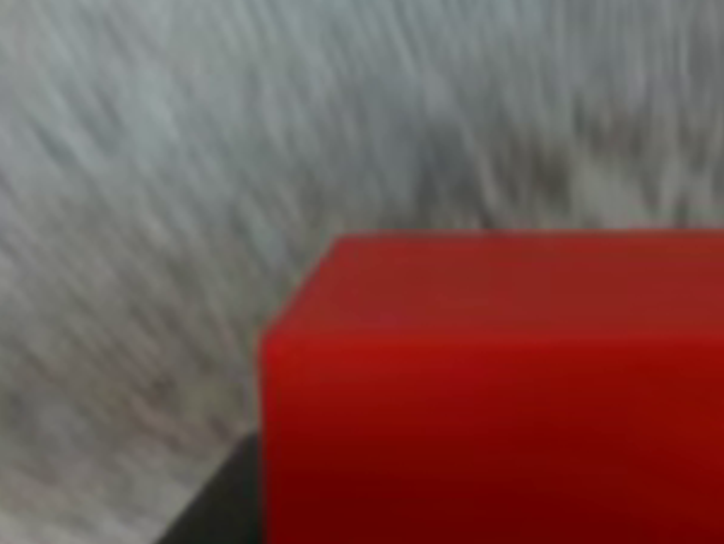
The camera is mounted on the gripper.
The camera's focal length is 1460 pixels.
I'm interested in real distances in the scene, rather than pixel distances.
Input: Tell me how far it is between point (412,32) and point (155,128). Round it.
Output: Somewhere around 3 cm.
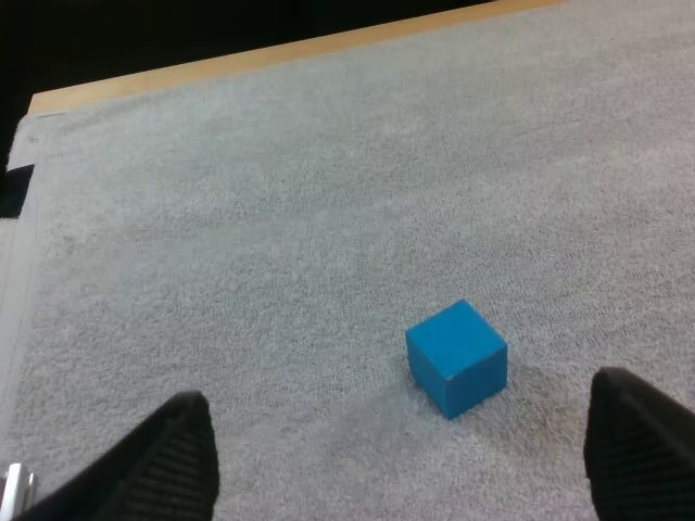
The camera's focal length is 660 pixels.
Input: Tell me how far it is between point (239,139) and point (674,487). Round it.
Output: Somewhere around 42 cm.
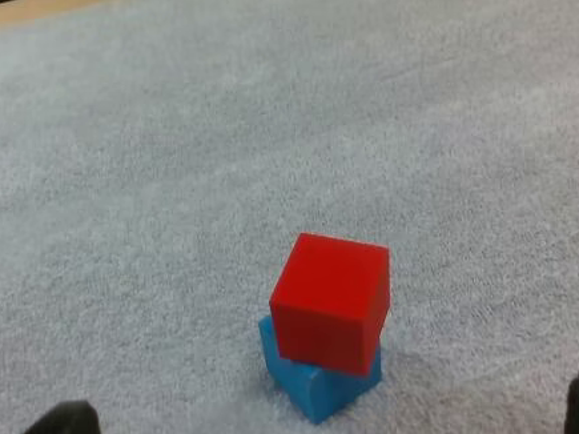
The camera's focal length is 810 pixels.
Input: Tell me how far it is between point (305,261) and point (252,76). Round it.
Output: Somewhere around 23 cm.
